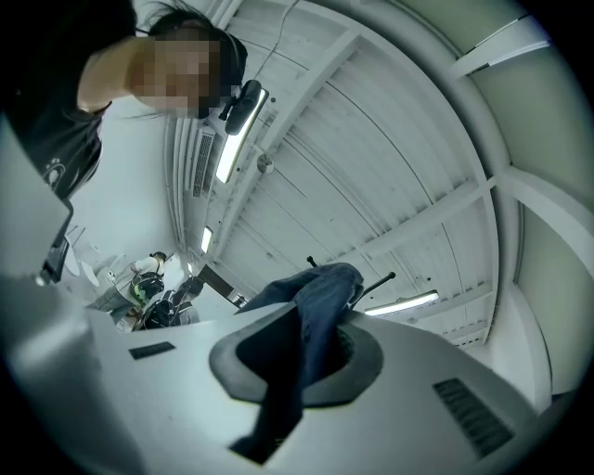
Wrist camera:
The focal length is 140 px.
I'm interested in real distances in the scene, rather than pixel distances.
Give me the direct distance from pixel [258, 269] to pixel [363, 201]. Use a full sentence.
The direct distance between pixel [258, 269] and pixel [363, 201] works out to 9 feet.
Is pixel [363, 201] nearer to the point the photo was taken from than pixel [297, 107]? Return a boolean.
false
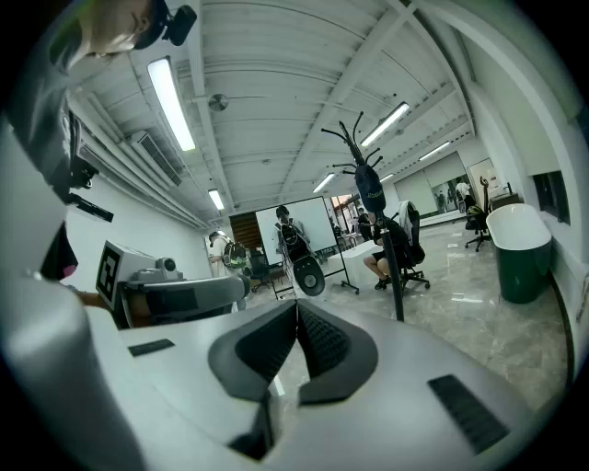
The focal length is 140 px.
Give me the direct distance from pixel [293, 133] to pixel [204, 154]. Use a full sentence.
The direct distance between pixel [293, 133] and pixel [204, 154] works out to 5 feet.
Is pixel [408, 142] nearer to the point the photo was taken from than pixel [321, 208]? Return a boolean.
false
